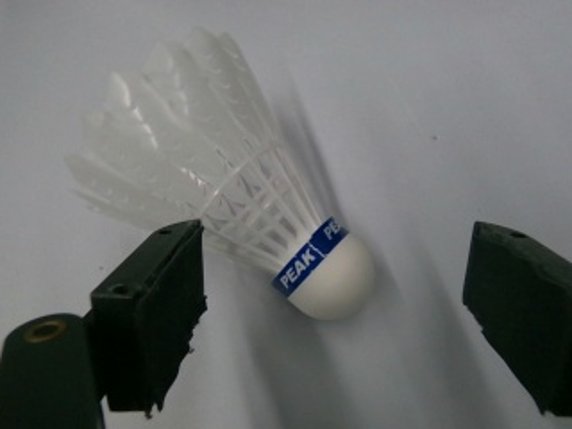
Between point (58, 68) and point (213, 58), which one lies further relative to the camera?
point (58, 68)

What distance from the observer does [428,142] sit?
0.449ft

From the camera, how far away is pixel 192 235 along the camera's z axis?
88 millimetres

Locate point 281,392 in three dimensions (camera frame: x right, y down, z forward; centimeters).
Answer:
(-0.1, 5.1, 11.2)

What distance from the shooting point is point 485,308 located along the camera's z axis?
0.090 m

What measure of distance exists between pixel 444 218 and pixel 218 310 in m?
0.078

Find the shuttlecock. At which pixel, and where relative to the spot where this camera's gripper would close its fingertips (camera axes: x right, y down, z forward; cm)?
(231,222), offset (-2.5, -0.4, -1.5)

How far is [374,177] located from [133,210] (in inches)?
3.07

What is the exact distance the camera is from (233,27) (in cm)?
17.3

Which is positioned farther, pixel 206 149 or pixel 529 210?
pixel 529 210

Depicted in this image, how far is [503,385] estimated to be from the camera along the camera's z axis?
0.339ft

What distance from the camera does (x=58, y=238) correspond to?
0.143 meters

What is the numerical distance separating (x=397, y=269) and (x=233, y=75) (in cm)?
7.5

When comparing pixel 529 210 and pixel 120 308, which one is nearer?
pixel 120 308

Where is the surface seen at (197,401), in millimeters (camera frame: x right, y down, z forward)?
(-26, 55, 114)

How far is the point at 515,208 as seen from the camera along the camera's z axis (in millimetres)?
123

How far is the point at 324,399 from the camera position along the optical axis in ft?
0.359

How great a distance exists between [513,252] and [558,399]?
2.6 centimetres
